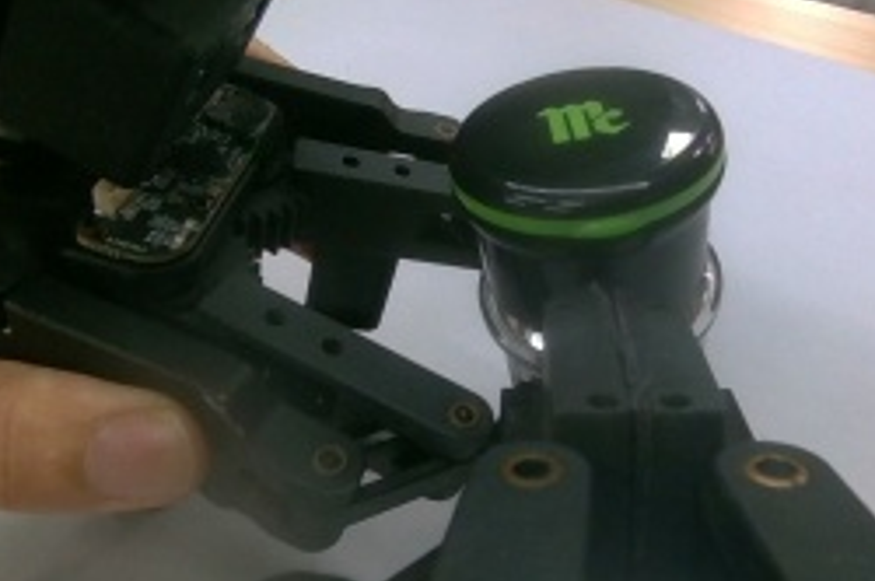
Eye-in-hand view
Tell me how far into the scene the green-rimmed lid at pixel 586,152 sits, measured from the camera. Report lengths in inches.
~4.3 in
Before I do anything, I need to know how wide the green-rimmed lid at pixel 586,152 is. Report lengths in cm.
~3.9 cm
